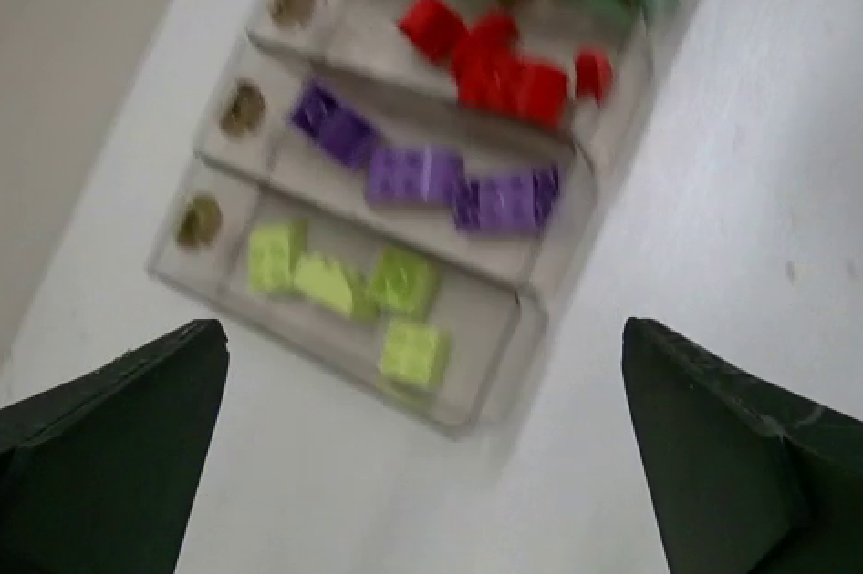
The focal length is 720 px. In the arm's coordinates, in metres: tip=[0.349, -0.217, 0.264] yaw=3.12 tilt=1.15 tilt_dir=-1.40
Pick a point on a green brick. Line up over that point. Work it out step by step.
Green brick: at (415, 354)
Going straight down, the gripper lands at: (622, 384)
Error right in the picture ≈ -0.111 m
Error up in the picture ≈ 0.019 m
Picture right, in the arm's axes = (cos(yaw), sin(yaw)) = (cos(3.12), sin(3.12)) = (-1.000, 0.022)
Picture up, in the arm's axes = (-sin(yaw), cos(yaw)) = (-0.022, -1.000)
Move = error right × picture right + error up × picture up = -0.111 × (-1.000, 0.022) + 0.019 × (-0.022, -1.000) = (0.111, -0.021) m
New position = tip + move = (0.349, -0.217) + (0.111, -0.021) = (0.460, -0.238) m
Distance to move = √(0.111² + (-0.021)²) = 0.113 m
Lined up already (within 0.02 m)? 0.113 ≥ 0.02, so no
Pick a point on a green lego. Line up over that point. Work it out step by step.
Green lego: at (402, 283)
Going straight down, the gripper lands at: (622, 384)
Error right in the picture ≈ -0.119 m
Error up in the picture ≈ 0.059 m
Picture right, in the arm's axes = (cos(yaw), sin(yaw)) = (cos(3.12), sin(3.12)) = (-1.000, 0.022)
Picture up, in the arm's axes = (-sin(yaw), cos(yaw)) = (-0.022, -1.000)
Move = error right × picture right + error up × picture up = -0.119 × (-1.000, 0.022) + 0.059 × (-0.022, -1.000) = (0.118, -0.062) m
New position = tip + move = (0.349, -0.217) + (0.118, -0.062) = (0.467, -0.279) m
Distance to move = √(0.118² + (-0.062)²) = 0.133 m
Lined up already (within 0.02 m)? 0.133 ≥ 0.02, so no
